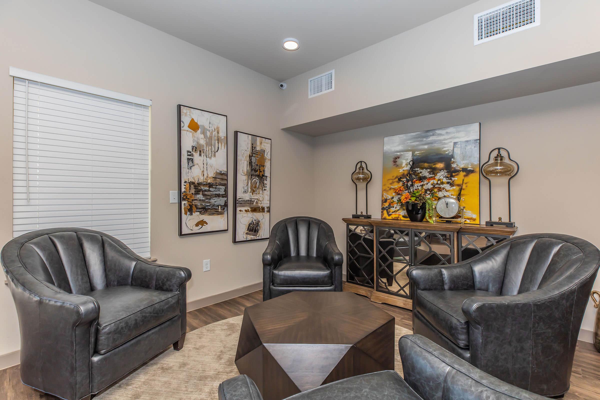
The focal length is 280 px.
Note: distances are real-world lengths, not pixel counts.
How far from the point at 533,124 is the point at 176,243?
363 cm

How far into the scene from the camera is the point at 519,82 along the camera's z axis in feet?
7.52

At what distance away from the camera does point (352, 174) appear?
3848 millimetres

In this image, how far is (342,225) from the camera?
13.3 ft

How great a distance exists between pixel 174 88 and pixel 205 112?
371mm

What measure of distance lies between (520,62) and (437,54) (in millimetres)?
637

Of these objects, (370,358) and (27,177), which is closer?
(370,358)

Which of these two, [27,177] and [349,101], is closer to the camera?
[27,177]

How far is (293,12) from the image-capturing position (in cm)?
241

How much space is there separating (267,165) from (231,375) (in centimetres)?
247

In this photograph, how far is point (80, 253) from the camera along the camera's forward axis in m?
2.04

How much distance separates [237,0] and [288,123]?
1.69 m

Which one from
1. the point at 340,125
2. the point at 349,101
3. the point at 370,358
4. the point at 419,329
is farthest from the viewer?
the point at 340,125

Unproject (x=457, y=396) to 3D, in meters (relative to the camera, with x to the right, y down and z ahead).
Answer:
(0.46, 0.57, 0.81)

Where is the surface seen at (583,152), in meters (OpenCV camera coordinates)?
(2.40, -0.40, 2.36)

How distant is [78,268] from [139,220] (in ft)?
2.31

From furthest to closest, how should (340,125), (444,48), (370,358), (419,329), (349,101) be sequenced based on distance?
(340,125), (349,101), (444,48), (419,329), (370,358)

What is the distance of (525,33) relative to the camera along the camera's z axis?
204 centimetres

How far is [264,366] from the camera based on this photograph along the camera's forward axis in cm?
133

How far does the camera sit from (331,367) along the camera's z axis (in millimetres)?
1297

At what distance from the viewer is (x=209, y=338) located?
7.48 feet

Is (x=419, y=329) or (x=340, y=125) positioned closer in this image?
(x=419, y=329)

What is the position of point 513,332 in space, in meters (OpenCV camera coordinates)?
(1.13, 0.70, 1.47)
